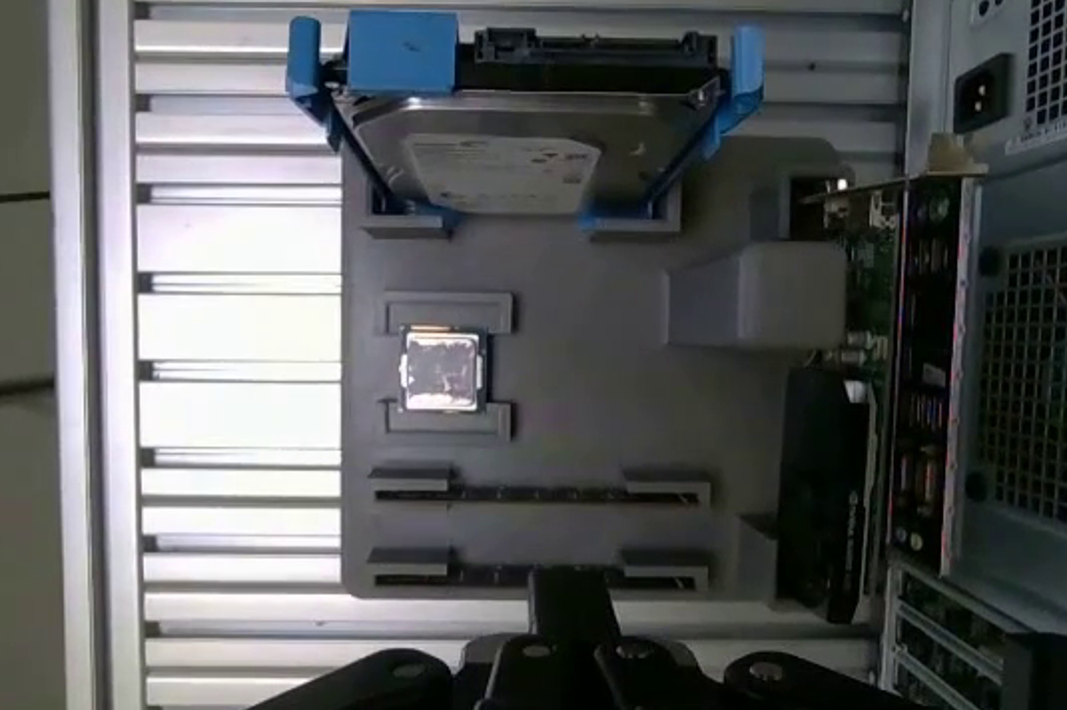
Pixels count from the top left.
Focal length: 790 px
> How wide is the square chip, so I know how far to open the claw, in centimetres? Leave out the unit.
3.5
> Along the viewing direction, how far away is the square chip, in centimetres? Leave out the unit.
33.4
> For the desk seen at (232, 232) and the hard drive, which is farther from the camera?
desk
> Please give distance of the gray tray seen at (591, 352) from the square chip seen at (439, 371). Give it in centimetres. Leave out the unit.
6.7
